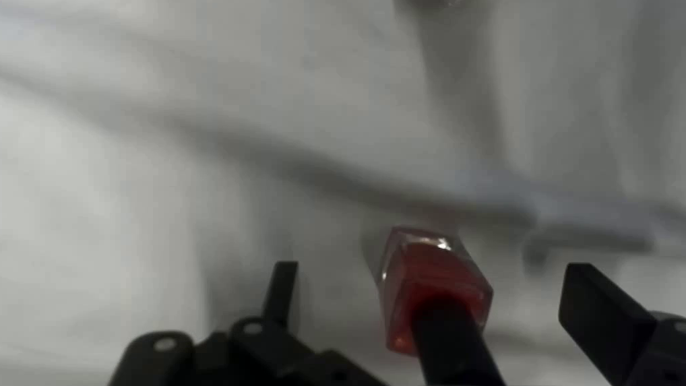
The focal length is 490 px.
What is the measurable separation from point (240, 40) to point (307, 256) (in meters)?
0.08

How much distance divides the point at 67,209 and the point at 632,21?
0.20m

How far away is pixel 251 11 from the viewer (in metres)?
0.16

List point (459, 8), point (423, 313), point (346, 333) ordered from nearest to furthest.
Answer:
point (423, 313) < point (459, 8) < point (346, 333)

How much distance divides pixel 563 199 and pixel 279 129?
102 mm

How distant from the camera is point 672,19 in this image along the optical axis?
16.3cm

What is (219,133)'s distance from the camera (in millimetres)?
169

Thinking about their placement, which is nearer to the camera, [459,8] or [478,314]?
[478,314]

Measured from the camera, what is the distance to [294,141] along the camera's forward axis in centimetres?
17.0

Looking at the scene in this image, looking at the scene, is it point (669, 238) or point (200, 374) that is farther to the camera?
point (669, 238)

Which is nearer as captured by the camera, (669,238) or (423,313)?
(423,313)

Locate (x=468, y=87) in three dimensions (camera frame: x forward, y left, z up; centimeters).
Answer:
(16.8, -4.2, 3.5)

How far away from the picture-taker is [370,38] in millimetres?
164

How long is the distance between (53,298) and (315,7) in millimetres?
144

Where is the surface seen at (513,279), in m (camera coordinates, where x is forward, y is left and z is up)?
(0.183, -0.063, -0.032)

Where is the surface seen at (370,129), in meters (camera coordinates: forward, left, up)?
(0.170, -0.009, 0.022)

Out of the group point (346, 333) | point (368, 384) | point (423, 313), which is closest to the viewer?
point (368, 384)

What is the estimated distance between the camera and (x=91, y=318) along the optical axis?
18.7cm

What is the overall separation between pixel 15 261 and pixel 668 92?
0.24 m

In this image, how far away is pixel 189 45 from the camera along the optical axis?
0.16 meters

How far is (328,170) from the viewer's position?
0.17 m

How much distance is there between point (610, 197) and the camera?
176mm

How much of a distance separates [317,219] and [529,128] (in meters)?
0.08
